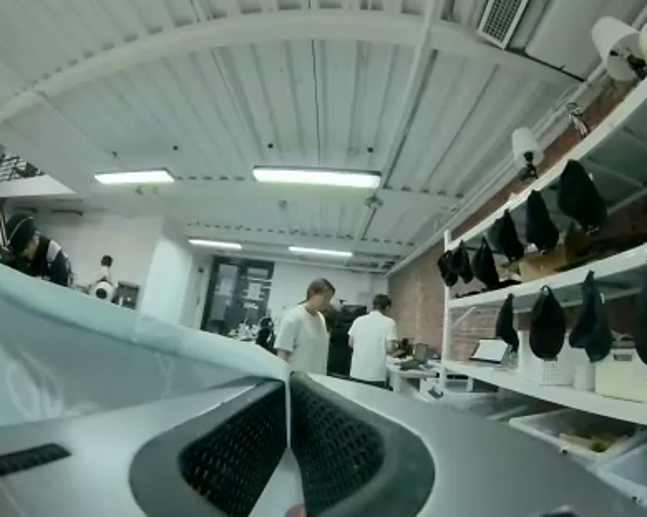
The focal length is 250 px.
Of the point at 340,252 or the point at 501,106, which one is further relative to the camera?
the point at 340,252

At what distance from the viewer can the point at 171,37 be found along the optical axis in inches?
42.62

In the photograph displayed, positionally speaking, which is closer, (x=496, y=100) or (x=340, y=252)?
(x=496, y=100)

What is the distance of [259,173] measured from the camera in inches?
88.10

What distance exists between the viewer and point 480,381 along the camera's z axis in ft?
4.83

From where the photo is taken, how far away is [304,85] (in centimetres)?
166.8

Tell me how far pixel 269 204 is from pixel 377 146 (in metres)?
2.06

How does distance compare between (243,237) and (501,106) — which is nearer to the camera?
(501,106)

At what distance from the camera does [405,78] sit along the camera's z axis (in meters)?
1.53

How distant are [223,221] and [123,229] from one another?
2.15 metres

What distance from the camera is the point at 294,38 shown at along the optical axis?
1.14 metres

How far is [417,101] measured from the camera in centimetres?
172.3

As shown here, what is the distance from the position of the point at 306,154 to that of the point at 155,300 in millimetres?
3967

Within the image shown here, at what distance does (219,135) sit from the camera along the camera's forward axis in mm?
2247

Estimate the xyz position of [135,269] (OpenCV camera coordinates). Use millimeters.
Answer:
(-3554, 221, 3985)

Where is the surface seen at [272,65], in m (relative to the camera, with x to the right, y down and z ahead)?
(-0.332, -1.384, 1.496)

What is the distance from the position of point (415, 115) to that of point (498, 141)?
0.85 metres
